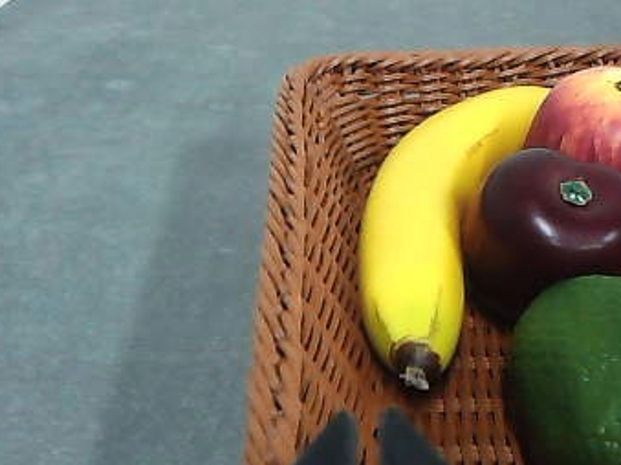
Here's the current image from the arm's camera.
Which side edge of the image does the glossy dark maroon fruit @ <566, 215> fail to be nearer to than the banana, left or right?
left
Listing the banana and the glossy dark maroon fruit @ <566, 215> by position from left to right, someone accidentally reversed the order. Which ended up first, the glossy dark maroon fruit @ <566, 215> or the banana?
the glossy dark maroon fruit
